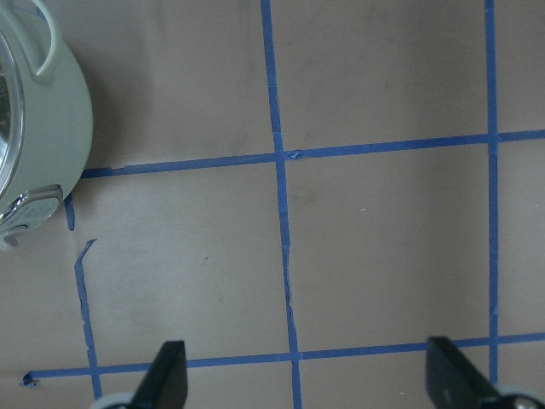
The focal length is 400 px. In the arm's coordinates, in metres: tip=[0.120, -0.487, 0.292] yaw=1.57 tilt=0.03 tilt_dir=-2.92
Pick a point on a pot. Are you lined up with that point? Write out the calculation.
Pot: pixel (46, 115)
Spot straight below the gripper: (289, 237)
Offset right in the picture ~ -0.206 m
Offset up in the picture ~ 0.127 m
Picture right, in the arm's axes = (cos(yaw), sin(yaw)) = (cos(1.57), sin(1.57)) = (0.001, 1.000)
Picture up, in the arm's axes = (-sin(yaw), cos(yaw)) = (-1.000, 0.001)
Move = offset right * picture right + offset up * picture up = -0.206 * (0.001, 1.000) + 0.127 * (-1.000, 0.001) = (-0.127, -0.206) m
New position = tip + move = (0.120, -0.487) + (-0.127, -0.206) = (-0.007, -0.693) m
Distance to move = sqrt((-0.127)**2 + (-0.206)**2) = 0.242 m
Lined up (within 0.02 m)? 0.242 >= 0.02, so no
